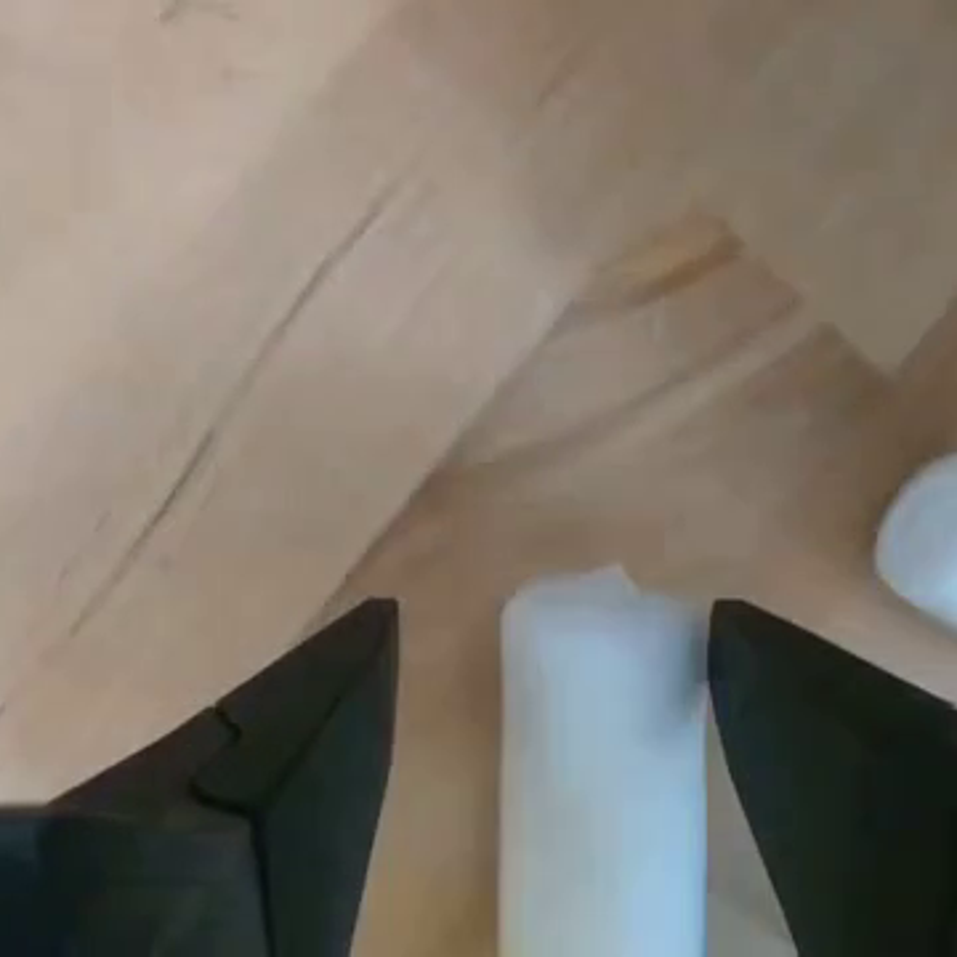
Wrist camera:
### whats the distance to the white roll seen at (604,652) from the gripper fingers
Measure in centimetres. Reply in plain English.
About 1.1 cm straight-line.

